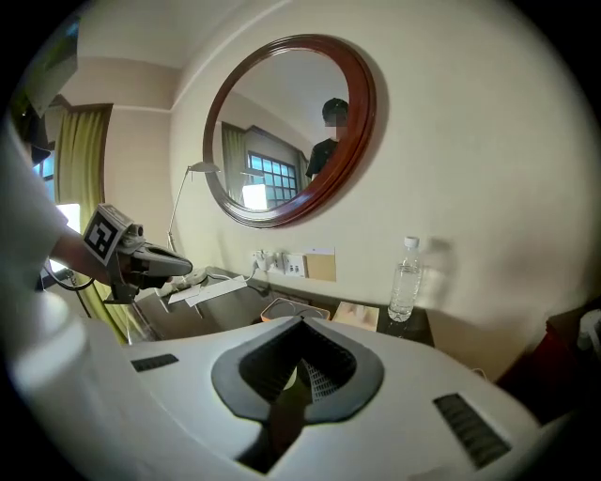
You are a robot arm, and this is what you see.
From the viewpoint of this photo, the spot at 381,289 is 38 cm away.
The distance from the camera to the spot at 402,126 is 24 cm.
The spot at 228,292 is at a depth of 53 cm.
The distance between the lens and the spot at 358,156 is 30 cm.
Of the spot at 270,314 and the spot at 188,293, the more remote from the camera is the spot at 188,293.
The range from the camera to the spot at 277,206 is 46 cm.
